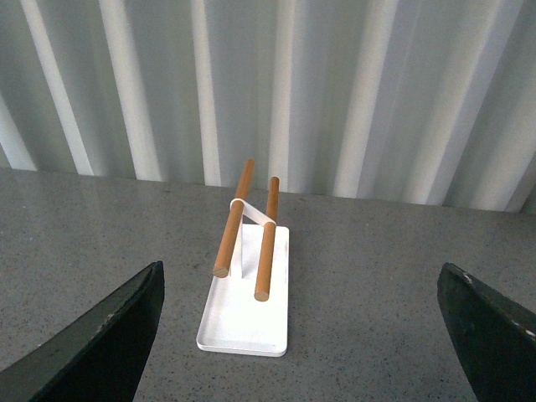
Compute the displacement from the fingertips to the white tray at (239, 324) in the end-effector frame. A rough figure will do.
left: 4 cm, down: 27 cm, forward: 21 cm
